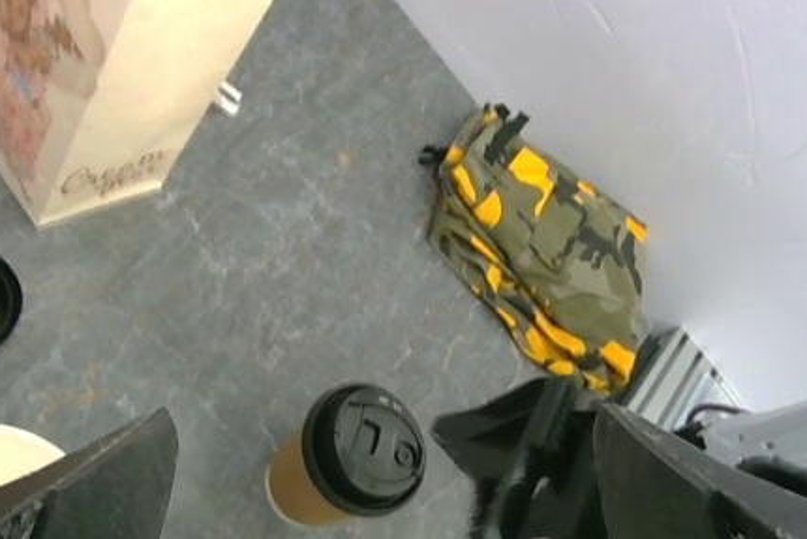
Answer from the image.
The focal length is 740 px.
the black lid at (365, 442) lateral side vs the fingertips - Left.
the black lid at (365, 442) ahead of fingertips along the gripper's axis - 17 cm.
